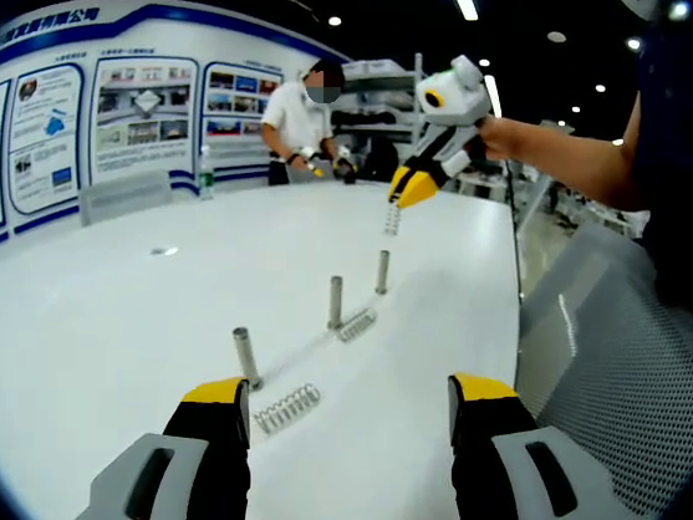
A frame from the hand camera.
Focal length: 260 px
<question>I need to know: is the spot at [174, 139] over 80 centimetres from the camera? (Y/N)</question>
<answer>Y</answer>
<question>Estimate the true distance between the spot at [284, 39] and the spot at [174, 139]. No need to be exact. Write numbers in words.</question>
<answer>One hundred sixty-six centimetres</answer>
<question>From the camera, how far is the spot at [462, 320]? No need to be exact. Write numbers in words.</question>
<answer>Twenty-nine centimetres</answer>
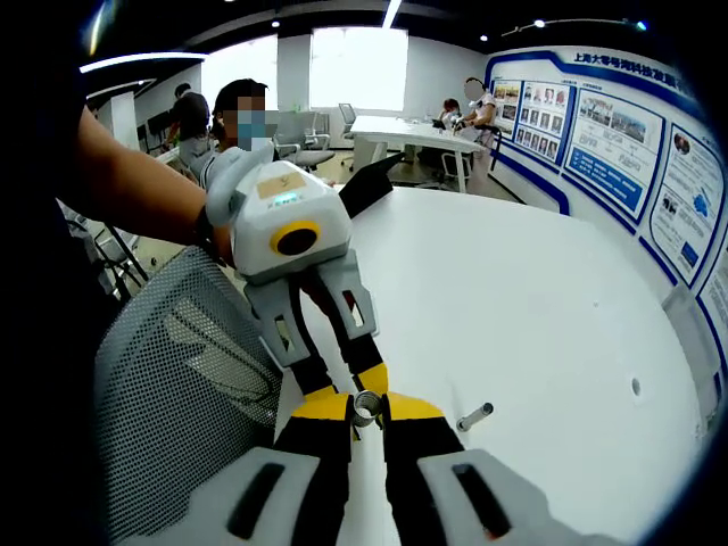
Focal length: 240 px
<question>I need to know: is the spot at [287, 372] over 20 centimetres from the camera? (Y/N)</question>
<answer>Y</answer>
<question>Estimate the true distance between the spot at [273, 234] and the spot at [418, 118]. No need to be exact. Write numbers in words.</question>
<answer>Four hundred twenty-one centimetres</answer>
<question>From the camera, how far is the spot at [504, 213]? No need to be exact. Write numbers in words.</question>
<answer>Sixty-one centimetres</answer>
